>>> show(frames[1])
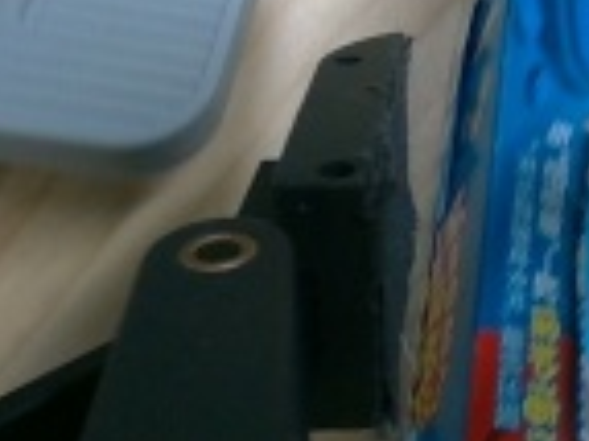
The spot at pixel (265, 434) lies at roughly 6 cm from the camera.
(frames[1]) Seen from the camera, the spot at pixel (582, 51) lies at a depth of 12 cm.
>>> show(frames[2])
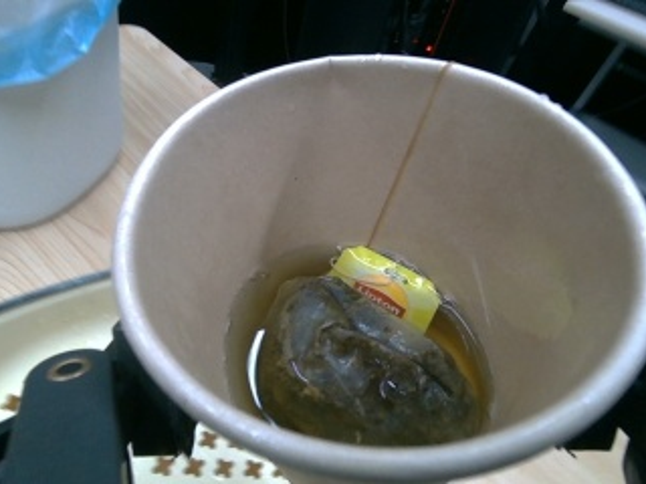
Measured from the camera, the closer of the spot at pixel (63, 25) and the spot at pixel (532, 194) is the spot at pixel (532, 194).
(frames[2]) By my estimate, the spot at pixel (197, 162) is 9 cm from the camera.
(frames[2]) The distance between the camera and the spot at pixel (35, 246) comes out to 34 cm.
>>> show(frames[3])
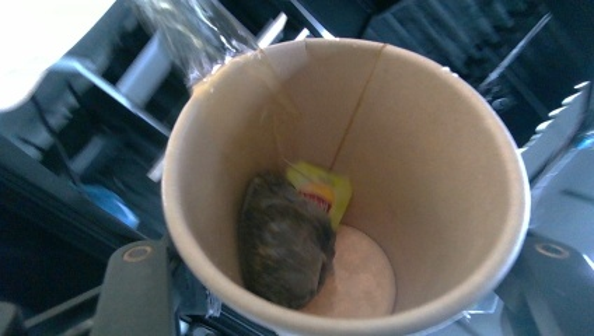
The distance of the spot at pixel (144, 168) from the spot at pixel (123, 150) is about 19 cm.
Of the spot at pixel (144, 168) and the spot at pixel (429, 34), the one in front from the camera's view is the spot at pixel (429, 34).
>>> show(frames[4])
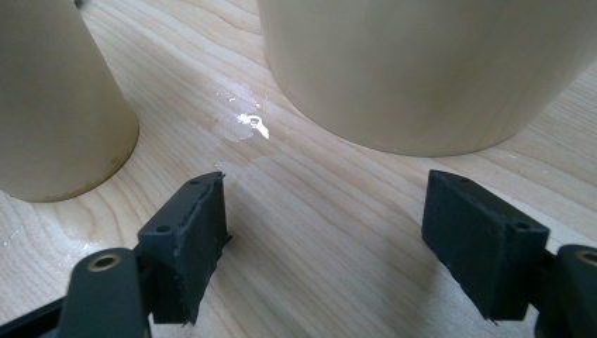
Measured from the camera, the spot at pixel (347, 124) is 12 cm away.
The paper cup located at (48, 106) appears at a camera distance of 9 cm.
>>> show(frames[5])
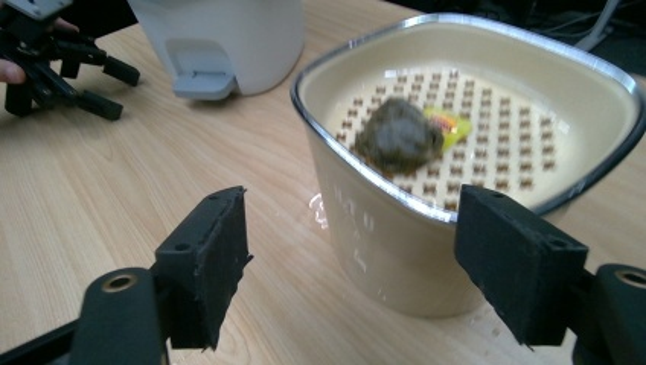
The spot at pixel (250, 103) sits 39 cm from the camera.
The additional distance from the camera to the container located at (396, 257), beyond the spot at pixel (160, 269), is 10 cm.
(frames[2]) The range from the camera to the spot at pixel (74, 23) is 26 cm.
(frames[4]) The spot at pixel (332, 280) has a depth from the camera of 10 cm.
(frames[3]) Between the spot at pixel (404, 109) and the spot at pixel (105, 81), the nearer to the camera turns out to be the spot at pixel (404, 109).
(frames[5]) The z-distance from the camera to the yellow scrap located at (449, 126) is 18 cm.
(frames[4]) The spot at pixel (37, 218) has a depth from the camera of 11 cm.
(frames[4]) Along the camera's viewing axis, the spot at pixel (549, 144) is 12 cm out.
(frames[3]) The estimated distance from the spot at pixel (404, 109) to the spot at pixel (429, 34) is 196 cm.
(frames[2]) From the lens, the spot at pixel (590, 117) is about 173 cm away.
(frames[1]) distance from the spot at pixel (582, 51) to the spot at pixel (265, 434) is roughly 8 cm
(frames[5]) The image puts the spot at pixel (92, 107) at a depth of 36 cm.
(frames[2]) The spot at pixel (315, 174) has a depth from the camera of 13 cm.
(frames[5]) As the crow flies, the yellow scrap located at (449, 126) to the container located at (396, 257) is 8 cm.
